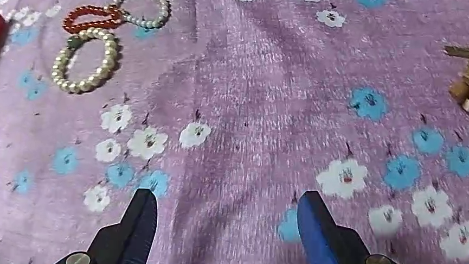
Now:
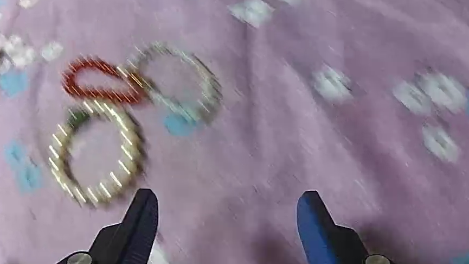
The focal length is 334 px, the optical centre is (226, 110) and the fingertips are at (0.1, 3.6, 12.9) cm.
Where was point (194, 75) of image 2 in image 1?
[156, 4]
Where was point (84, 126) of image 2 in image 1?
[78, 48]
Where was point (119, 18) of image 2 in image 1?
out of view
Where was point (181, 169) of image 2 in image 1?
[144, 57]
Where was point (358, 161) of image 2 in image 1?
[266, 33]
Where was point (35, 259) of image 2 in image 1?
[38, 146]
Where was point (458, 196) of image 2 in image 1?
[348, 49]
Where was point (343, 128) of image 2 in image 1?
[256, 16]
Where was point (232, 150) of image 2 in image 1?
[179, 40]
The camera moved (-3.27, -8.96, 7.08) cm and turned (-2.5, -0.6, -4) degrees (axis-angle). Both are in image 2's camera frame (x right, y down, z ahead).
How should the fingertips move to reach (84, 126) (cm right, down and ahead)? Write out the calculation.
Match in image 1: (78, 48)
Lens distortion: too large to triangulate
Depth by eye ≈ 21.1 cm
Right of the camera ≈ -9.6 cm
Down from the camera ≈ 1.0 cm
Offset = (right, down, depth) - fingertips = (-9.6, 1.0, 21.1) - (0.1, 3.6, 12.9) = (-9.7, -2.6, 8.2) cm
Would closing now pinch that exact spot? no
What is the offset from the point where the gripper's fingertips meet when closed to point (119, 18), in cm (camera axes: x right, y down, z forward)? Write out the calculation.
Match in image 1: out of view, so can't triangulate
Depth by eye ≈ 25.2 cm
Right of the camera ≈ -8.7 cm
Down from the camera ≈ -7.4 cm
Offset = (right, down, depth) - fingertips = (-8.7, -7.4, 25.2) - (0.1, 3.6, 12.9) = (-8.8, -11.0, 12.3) cm
Would closing now pinch that exact spot? no
